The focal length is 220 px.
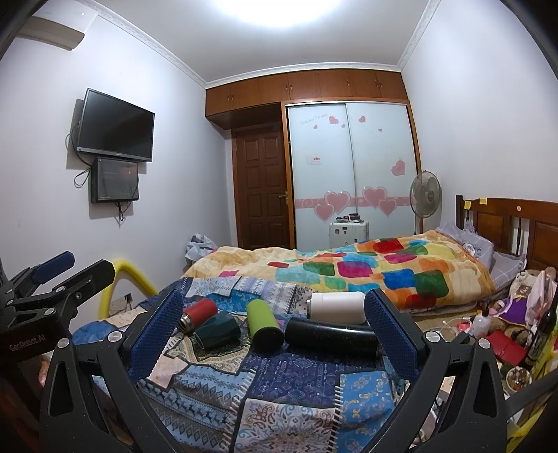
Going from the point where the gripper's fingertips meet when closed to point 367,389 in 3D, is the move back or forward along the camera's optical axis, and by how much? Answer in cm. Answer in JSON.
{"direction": "forward", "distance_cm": 12.2}

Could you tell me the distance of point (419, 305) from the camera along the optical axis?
674 mm

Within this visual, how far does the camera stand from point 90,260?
98.7cm

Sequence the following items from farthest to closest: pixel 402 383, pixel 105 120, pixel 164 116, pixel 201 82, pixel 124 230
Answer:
1. pixel 201 82
2. pixel 164 116
3. pixel 124 230
4. pixel 105 120
5. pixel 402 383

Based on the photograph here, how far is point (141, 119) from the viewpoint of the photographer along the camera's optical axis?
1298mm

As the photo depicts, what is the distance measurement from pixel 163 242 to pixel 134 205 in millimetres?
447

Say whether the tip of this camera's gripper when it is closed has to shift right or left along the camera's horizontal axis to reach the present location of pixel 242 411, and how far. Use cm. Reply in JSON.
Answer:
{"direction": "left", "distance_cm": 4.6}

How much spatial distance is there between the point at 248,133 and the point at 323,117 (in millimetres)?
1275

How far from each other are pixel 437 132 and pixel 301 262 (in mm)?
1838

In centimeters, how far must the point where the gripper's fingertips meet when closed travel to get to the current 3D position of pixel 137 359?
8.8

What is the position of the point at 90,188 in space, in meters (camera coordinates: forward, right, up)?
(0.991, -1.164, 0.275)

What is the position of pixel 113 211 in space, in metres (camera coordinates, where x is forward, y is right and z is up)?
(1.200, -1.104, 0.140)

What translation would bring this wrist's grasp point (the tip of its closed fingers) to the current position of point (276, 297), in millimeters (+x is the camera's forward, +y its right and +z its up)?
(628, 11, -201)

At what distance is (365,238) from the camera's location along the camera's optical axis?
1.867 metres

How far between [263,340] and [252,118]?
2922 mm

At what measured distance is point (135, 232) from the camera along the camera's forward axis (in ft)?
4.631

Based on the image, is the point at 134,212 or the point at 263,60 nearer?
the point at 134,212

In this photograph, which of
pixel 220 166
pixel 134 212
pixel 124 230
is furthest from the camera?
pixel 220 166

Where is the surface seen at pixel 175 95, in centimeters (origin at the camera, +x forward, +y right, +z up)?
(178.7, -103.0, 144.1)

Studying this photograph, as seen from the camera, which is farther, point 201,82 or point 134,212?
point 201,82

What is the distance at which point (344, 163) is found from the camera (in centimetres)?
220.0

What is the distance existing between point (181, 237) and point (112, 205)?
2.902ft

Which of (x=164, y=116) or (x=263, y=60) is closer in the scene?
(x=164, y=116)

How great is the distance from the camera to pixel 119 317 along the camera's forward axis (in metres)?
0.597

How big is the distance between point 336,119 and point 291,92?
2.056 ft

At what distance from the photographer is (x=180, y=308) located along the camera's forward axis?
0.104 meters

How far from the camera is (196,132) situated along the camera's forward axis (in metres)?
2.272
